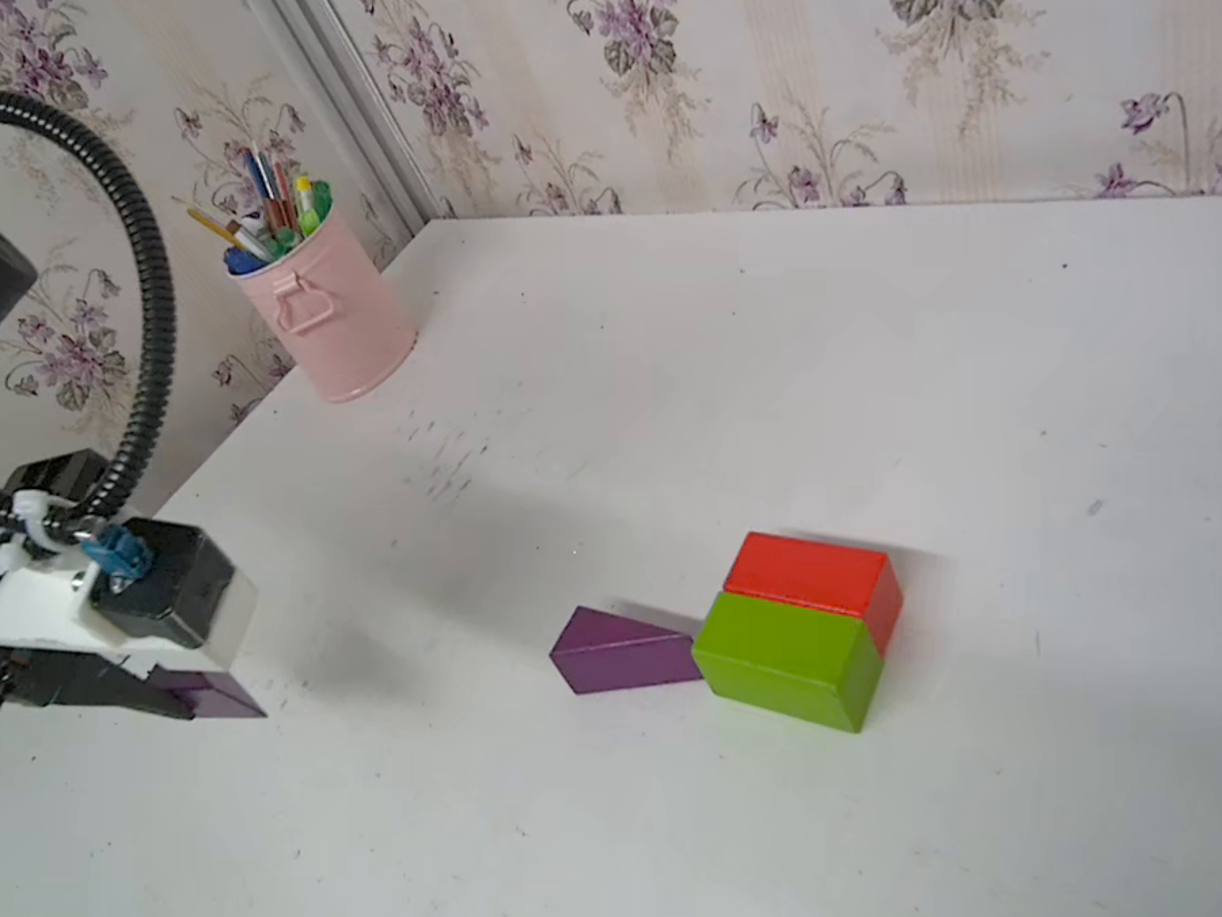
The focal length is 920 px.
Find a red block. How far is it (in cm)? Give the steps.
Position in the image: (834, 579)
Edge pixels: (743, 546), (901, 611)
Apparent size = sqrt((901 - 743)^2 + (611 - 546)^2) = 171 px
Real size ≈ 6.3 cm
Depth = focal length * real size / apparent size = 920 * 6.3 / 171 = 33.9 cm
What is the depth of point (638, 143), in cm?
68.6
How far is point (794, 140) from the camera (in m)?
0.605
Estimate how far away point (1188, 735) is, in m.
0.286
